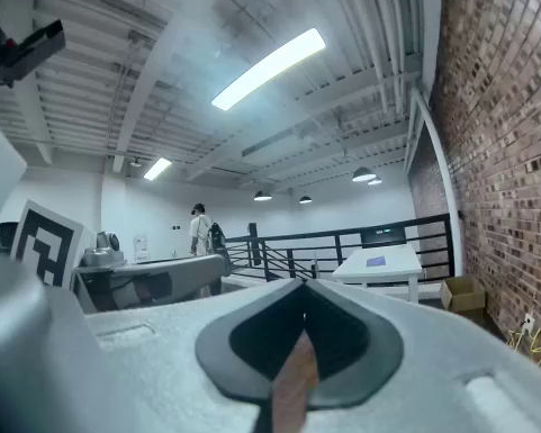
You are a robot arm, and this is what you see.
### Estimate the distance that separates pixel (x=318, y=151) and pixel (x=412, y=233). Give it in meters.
Around 5.343 m.

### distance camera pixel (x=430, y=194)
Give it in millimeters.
Around 2420 mm.

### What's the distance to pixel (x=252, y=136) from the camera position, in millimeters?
Around 2825 mm.

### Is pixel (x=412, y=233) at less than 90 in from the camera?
No.

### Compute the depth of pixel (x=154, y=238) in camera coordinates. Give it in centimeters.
Around 406.5 cm.

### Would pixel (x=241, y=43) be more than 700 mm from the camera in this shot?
Yes.

